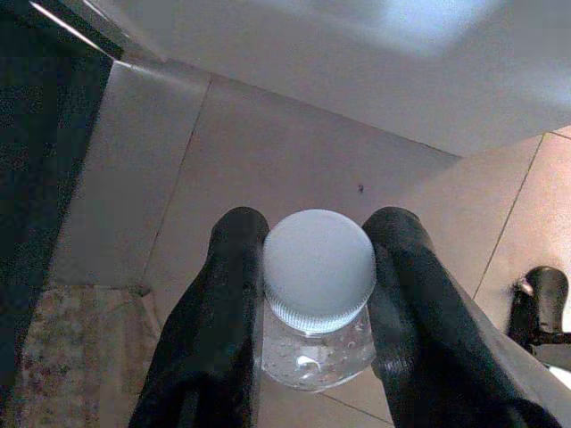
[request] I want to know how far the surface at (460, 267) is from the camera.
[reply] approximately 25.3 in
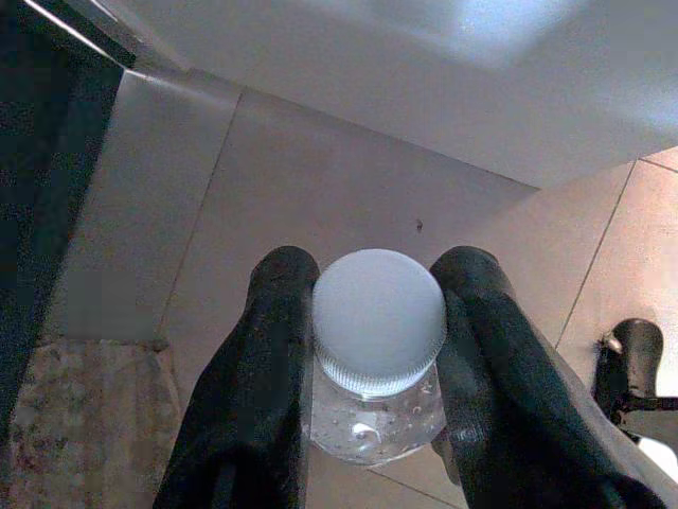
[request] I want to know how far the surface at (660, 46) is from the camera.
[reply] approximately 8.8 in
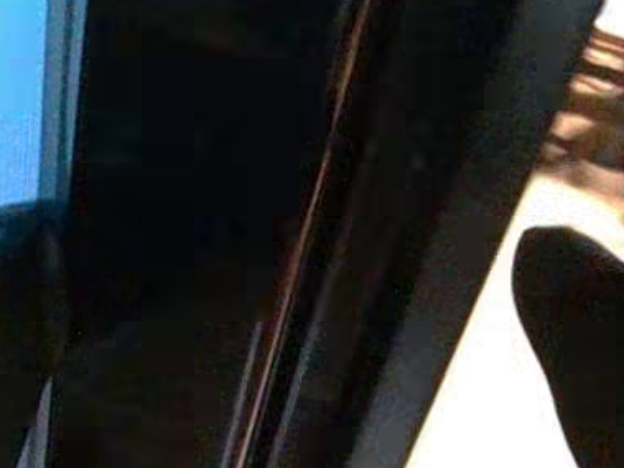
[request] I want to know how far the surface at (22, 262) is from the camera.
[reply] approximately 3.1 in
